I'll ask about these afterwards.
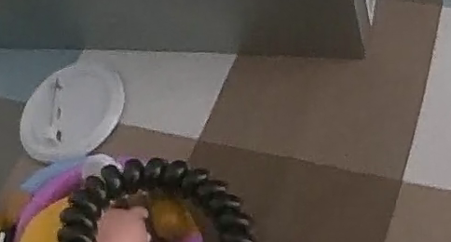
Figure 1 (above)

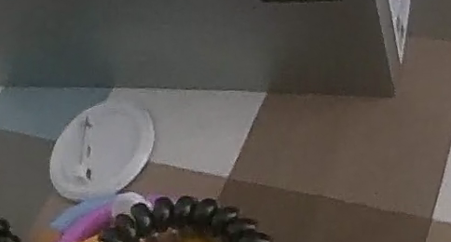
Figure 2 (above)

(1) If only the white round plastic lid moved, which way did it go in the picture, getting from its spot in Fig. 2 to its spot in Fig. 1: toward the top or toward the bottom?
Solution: Toward the top
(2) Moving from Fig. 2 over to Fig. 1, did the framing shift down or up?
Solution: Down
